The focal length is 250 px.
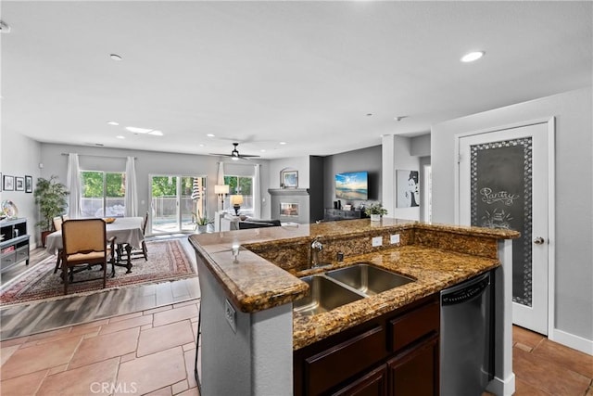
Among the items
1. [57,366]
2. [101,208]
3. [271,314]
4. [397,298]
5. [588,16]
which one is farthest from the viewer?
[101,208]

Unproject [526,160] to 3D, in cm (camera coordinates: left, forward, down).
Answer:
(-239, 262, -38)

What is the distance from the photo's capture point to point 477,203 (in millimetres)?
2998

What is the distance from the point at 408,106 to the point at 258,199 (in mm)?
6605

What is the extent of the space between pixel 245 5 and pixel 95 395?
2.79m

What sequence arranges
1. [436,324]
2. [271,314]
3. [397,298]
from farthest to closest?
[436,324], [397,298], [271,314]

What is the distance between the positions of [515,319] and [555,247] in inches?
34.5

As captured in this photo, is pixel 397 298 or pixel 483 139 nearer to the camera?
pixel 397 298

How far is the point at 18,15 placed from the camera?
65.2 inches

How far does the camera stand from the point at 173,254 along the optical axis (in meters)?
5.30

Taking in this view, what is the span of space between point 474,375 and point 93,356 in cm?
292

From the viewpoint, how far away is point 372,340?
1076mm

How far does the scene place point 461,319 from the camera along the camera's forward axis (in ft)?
4.93

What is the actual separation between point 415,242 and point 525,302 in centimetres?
149

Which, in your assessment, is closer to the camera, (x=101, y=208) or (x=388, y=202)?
(x=388, y=202)

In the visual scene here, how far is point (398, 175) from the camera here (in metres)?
5.22

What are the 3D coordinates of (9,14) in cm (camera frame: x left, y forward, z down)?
(186, 164, -119)

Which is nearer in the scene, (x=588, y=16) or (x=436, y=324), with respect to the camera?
(x=436, y=324)

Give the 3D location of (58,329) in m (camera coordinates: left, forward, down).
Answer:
(2.37, 2.52, 1.31)

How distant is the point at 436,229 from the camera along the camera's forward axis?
7.08 ft

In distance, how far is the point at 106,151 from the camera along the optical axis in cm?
682

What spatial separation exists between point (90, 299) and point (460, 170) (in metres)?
4.89

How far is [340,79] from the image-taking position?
259 cm
